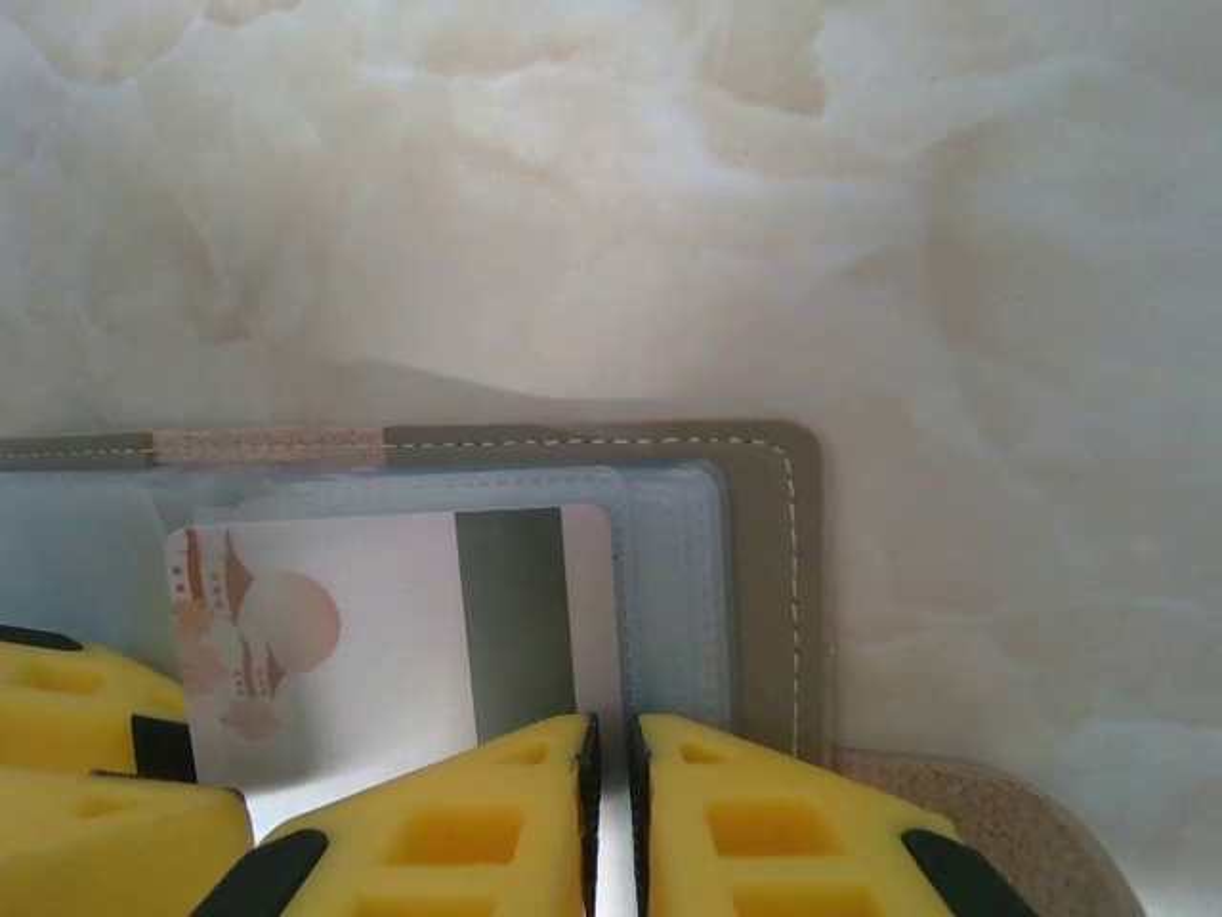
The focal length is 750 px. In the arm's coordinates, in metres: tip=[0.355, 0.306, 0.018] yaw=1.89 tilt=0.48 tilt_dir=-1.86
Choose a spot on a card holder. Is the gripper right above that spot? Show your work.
Card holder: pixel (764, 575)
Going straight down, the gripper lands at: (616, 750)
Offset right in the picture ≈ 0.016 m
Offset up in the picture ≈ 0.023 m
Picture right, in the arm's axes = (cos(yaw), sin(yaw)) = (cos(1.89), sin(1.89)) = (-0.314, 0.949)
Picture up, in the arm's axes = (-sin(yaw), cos(yaw)) = (-0.949, -0.314)
Move = offset right · picture right + offset up · picture up = 0.016 · (-0.314, 0.949) + 0.023 · (-0.949, -0.314) = (-0.027, 0.008) m
New position = tip + move = (0.355, 0.306) + (-0.027, 0.008) = (0.328, 0.314) m
Length of the move = √((-0.027)² + 0.008²) = 0.028 m
Lined up (within 0.02 m)? 0.028 ≥ 0.02, so no
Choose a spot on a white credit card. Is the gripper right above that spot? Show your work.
White credit card: pixel (384, 612)
Going straight down, the gripper lands at: (616, 750)
Offset right in the picture ≈ -0.029 m
Offset up in the picture ≈ 0.016 m
Picture right, in the arm's axes = (cos(yaw), sin(yaw)) = (cos(1.89), sin(1.89)) = (-0.314, 0.949)
Picture up, in the arm's axes = (-sin(yaw), cos(yaw)) = (-0.949, -0.314)
Move = offset right · picture right + offset up · picture up = -0.029 · (-0.314, 0.949) + 0.016 · (-0.949, -0.314) = (-0.006, -0.033) m
New position = tip + move = (0.355, 0.306) + (-0.006, -0.033) = (0.349, 0.273) m
Length of the move = √((-0.006)² + (-0.033)²) = 0.034 m
Lined up (within 0.02 m)? 0.034 ≥ 0.02, so no
